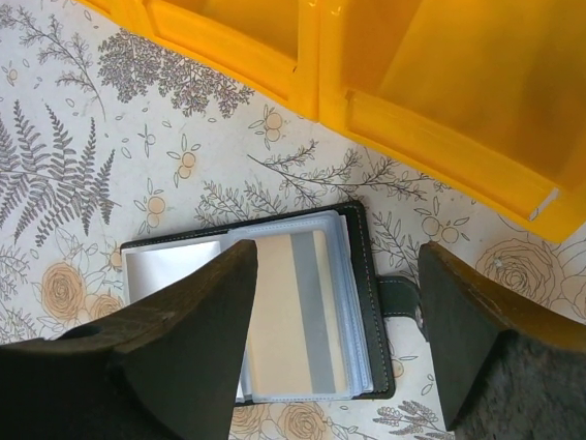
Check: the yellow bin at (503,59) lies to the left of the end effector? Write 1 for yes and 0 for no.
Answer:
0
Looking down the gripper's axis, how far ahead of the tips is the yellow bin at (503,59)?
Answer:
Around 109 mm forward.
